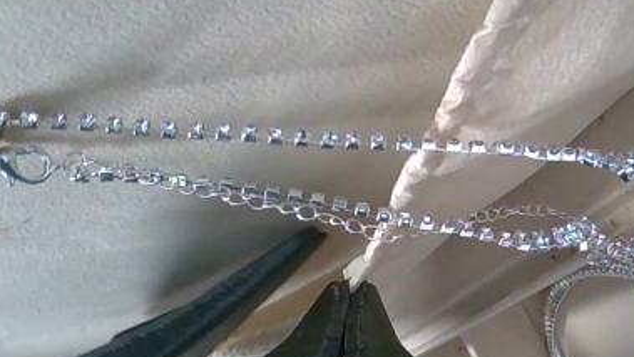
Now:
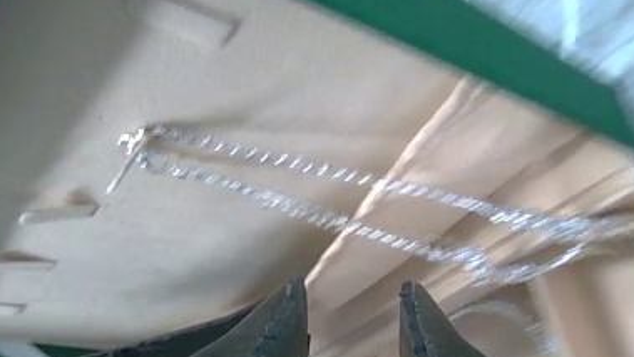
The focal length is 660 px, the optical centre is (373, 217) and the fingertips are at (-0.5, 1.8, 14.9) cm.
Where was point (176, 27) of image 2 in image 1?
out of view
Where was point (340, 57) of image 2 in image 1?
out of view
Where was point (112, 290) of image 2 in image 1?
[100, 313]
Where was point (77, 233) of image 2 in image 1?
out of view
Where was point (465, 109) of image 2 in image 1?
out of view
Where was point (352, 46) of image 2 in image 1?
out of view
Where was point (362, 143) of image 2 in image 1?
[371, 75]
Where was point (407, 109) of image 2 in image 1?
[437, 0]
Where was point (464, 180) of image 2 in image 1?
[567, 115]
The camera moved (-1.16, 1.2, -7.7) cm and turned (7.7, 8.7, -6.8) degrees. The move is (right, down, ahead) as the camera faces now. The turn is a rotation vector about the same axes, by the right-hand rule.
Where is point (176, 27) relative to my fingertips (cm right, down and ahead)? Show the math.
Match in image 1: out of view, so can't triangulate
Estimated depth ≈ 13.5 cm
Right of the camera = (x - centre x) * depth / focal length = (176 - 373) * 13.5 / 660 = -4.0 cm
Down from the camera = (y - centre y) * depth / focal length = (27 - 217) * 13.5 / 660 = -3.9 cm
From the fingertips = (right, down, depth) - fingertips = (-4.0, -3.9, 13.5) - (-0.5, 1.8, 14.9) = (-3.5, -5.7, -1.4) cm
Would closing now pinch that exact spot? no
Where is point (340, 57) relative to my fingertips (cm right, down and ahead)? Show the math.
Match in image 1: out of view, so can't triangulate
Estimated depth ≈ 15.3 cm
Right of the camera = (x - centre x) * depth / focal length = (340 - 373) * 15.3 / 660 = -0.8 cm
Down from the camera = (y - centre y) * depth / focal length = (57 - 217) * 15.3 / 660 = -3.7 cm
From the fingertips = (right, down, depth) - fingertips = (-0.8, -3.7, 15.3) - (-0.5, 1.8, 14.9) = (-0.3, -5.5, 0.4) cm
Would closing now pinch that exact spot? no
